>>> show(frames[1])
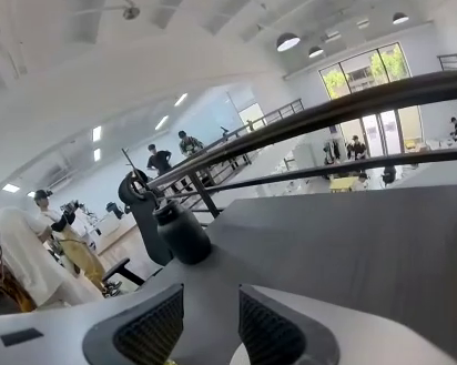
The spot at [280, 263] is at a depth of 33.9 cm.
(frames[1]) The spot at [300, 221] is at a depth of 42.9 cm.
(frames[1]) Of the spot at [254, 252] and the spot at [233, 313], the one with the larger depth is the spot at [254, 252].
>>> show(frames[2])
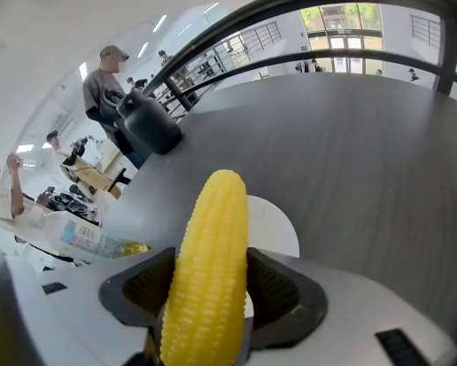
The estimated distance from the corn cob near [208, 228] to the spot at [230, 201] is 2.6 cm.
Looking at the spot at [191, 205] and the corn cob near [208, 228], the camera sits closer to the corn cob near [208, 228].
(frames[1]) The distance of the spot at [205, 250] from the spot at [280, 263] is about 24.7 cm.
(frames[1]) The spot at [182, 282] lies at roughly 42.2 cm from the camera.
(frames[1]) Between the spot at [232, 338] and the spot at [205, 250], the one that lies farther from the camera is the spot at [205, 250].
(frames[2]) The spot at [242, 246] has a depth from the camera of 8.3 cm.
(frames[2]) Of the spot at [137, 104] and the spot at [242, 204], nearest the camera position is the spot at [242, 204].
